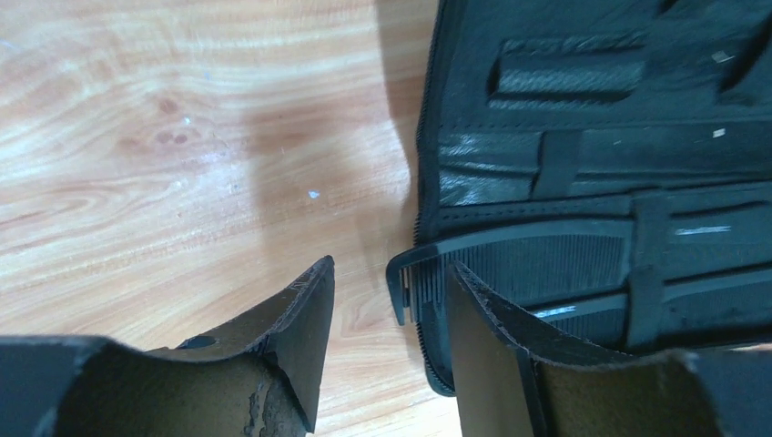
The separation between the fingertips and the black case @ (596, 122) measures 10.0 cm.
